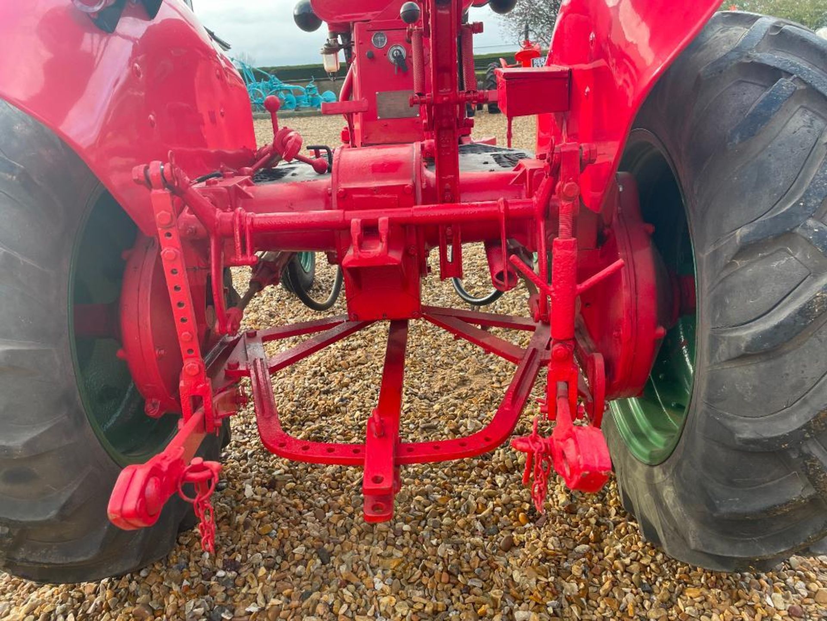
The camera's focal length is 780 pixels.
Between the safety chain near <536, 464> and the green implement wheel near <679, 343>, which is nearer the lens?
safety chain
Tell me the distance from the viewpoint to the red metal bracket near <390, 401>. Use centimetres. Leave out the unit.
179
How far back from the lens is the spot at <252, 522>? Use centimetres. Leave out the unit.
201
